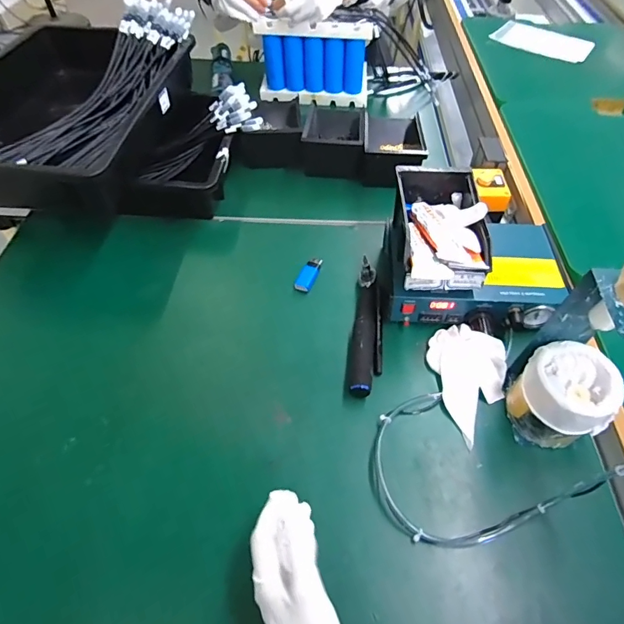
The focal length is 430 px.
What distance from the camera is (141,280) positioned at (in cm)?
62.7

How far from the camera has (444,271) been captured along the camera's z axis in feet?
1.545

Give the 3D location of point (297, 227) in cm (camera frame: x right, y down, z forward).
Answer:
(-2.2, -13.7, 69.5)

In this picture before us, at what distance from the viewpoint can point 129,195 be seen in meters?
0.628

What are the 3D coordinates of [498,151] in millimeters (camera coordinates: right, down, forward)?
(341, -293, 759)

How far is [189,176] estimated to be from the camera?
0.729 metres

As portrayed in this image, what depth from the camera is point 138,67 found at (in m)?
0.767

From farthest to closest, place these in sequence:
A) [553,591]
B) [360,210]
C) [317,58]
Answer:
[317,58]
[360,210]
[553,591]

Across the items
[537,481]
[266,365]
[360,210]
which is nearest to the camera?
[537,481]

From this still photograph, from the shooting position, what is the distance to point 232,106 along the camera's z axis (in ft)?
2.367

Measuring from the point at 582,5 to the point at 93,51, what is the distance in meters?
1.378

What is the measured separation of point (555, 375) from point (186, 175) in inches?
24.47

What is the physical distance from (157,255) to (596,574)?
65.6cm

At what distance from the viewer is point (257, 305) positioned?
0.613m

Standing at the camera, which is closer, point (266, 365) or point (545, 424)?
point (545, 424)

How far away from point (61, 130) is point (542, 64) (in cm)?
106.1

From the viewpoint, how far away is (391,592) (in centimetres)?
40.3

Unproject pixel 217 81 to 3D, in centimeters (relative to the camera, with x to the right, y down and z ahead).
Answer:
(-20.4, -50.2, 94.3)

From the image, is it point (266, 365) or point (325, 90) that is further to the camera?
point (325, 90)

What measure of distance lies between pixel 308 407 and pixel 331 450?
0.190ft

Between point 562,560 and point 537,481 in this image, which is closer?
point 562,560

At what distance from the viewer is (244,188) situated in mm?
771

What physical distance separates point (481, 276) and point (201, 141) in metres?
0.527
